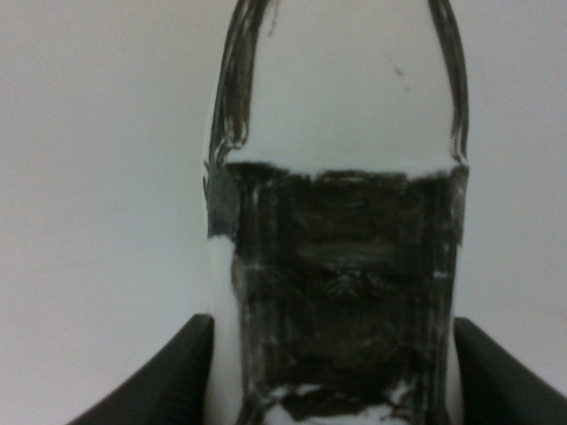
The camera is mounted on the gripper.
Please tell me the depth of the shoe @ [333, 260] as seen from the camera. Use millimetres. 85 millimetres
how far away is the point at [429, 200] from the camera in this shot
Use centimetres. 8.9 centimetres
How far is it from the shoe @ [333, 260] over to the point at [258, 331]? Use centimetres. 1.7 centimetres
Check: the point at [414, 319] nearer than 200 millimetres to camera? yes
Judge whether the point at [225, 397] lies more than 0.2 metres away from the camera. no
